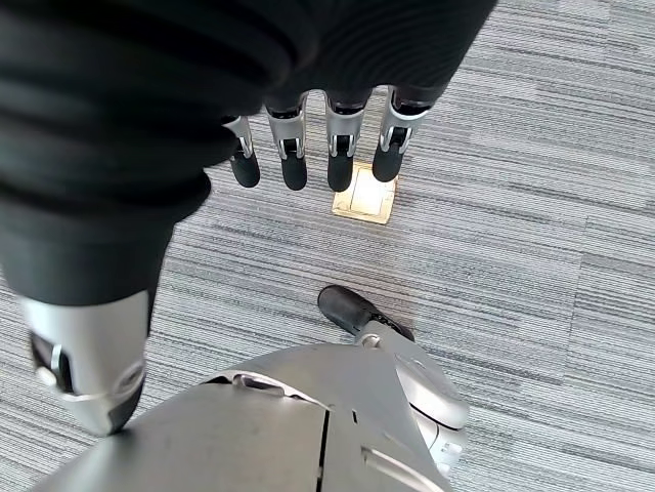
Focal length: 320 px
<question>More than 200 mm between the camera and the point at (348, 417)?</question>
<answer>No</answer>
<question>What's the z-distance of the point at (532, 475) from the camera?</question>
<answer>549 mm</answer>
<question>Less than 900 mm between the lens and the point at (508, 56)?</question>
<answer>Yes</answer>
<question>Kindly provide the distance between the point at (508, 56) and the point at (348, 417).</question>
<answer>736 mm</answer>
